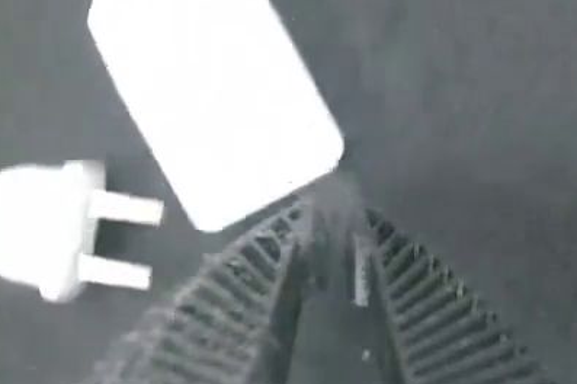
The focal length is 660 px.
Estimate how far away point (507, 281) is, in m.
0.143
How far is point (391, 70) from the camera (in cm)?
14.1
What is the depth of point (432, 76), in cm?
14.2
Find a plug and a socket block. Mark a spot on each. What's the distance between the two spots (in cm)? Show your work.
Plug: pixel (31, 223), depth ≈ 12.8 cm
Socket block: pixel (218, 80), depth ≈ 13.6 cm
Difference in the image plane ≈ 4.4 cm
Depth difference = 13.6 - 12.8 = 0.8 cm
Distance = √(difference in the image plane² + depth difference²) = √(4.4² + 0.8²) = 4.5 cm
